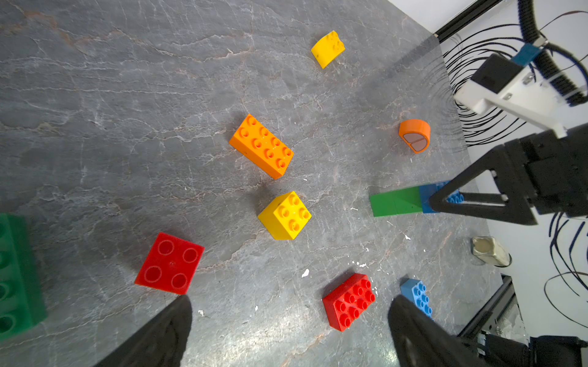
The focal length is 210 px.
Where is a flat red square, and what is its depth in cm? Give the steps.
Pixel: (170, 264)
Edge pixels: (147, 256), (193, 275)
Apparent size = sqrt((193 - 147)**2 + (275 - 256)**2) = 50 px
Real size ~ 3.1 cm
Distance = focal length * real size / apparent size = 210 * 3.1 / 50 = 13.0 cm
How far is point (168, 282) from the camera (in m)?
0.134
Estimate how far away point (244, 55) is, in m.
0.246
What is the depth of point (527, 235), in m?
0.541
